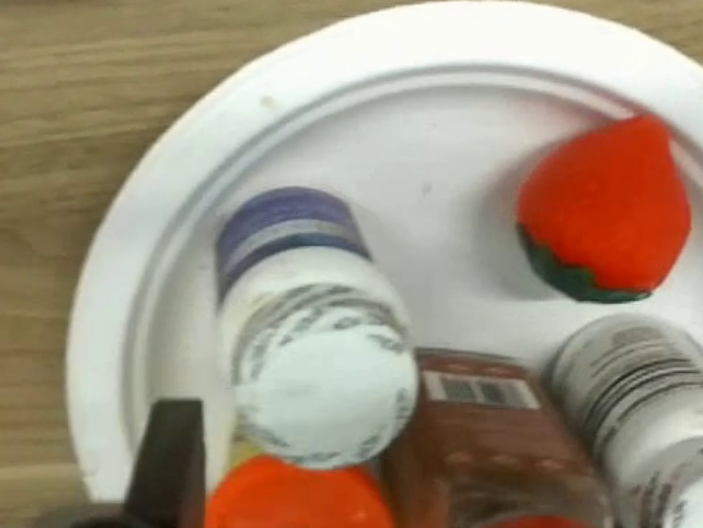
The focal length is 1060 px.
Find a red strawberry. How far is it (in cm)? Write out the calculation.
Position in the image: (609, 206)
Edges: (521, 241), (686, 192)
Apparent span = √((686 - 521)² + (241 - 192)²) = 172 px
Real span ≈ 4.1 cm
Distance = focal length · real span / apparent span = 1060 · 4.1 / 172 = 25.3 cm
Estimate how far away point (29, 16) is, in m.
0.278
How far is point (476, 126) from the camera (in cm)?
29.2
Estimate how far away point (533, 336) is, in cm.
31.8
